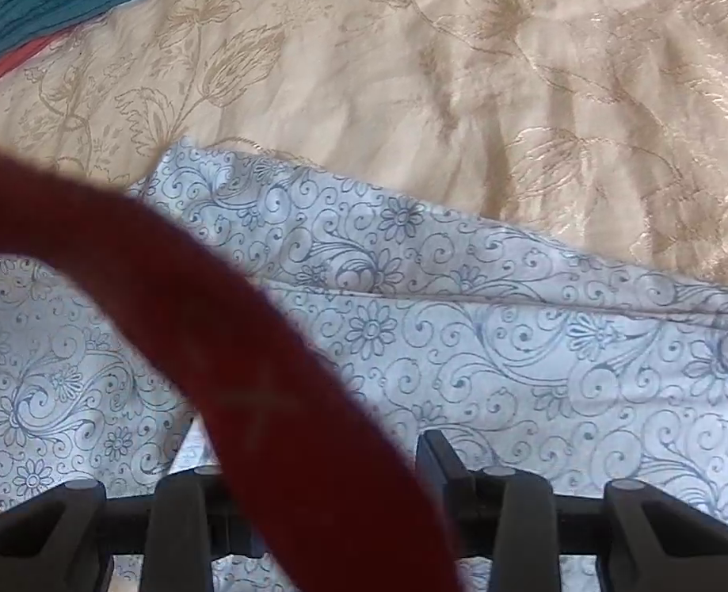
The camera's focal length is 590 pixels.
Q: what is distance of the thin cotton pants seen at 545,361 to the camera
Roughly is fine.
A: Close to 19 cm.
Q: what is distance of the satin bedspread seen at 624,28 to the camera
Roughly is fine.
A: Close to 25 cm.
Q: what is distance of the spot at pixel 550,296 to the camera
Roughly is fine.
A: Close to 20 cm.
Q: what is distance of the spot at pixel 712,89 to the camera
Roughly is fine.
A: Close to 22 cm.
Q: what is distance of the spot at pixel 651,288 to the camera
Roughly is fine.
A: Close to 20 cm.
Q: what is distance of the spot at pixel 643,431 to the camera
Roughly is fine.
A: Close to 17 cm.
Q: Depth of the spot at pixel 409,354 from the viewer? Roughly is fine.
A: Somewhere near 22 cm.
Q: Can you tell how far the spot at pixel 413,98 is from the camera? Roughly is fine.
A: 28 cm from the camera.
